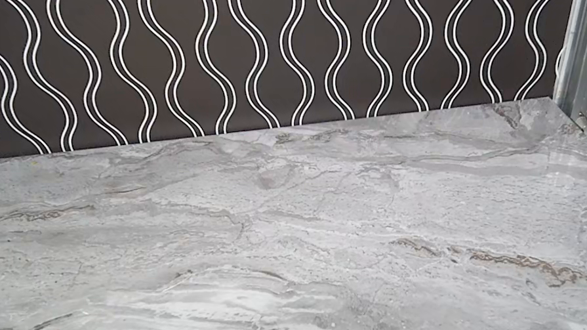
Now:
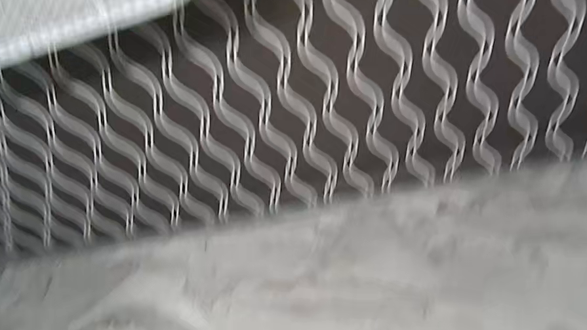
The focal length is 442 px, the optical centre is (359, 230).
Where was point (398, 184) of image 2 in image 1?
[237, 120]
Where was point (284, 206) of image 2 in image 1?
[79, 148]
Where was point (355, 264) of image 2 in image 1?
[155, 191]
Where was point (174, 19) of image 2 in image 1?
out of view
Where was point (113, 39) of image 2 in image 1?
out of view
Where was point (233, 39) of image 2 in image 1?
out of view
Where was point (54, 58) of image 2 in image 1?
out of view
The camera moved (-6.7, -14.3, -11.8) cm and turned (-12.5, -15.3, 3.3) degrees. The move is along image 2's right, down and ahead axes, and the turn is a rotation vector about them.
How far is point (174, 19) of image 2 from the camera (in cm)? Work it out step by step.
Same point in image 1: out of view, so can't triangulate
Estimated depth ≈ 45.4 cm
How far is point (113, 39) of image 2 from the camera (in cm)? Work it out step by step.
Same point in image 1: out of view, so can't triangulate
Estimated depth ≈ 47.6 cm
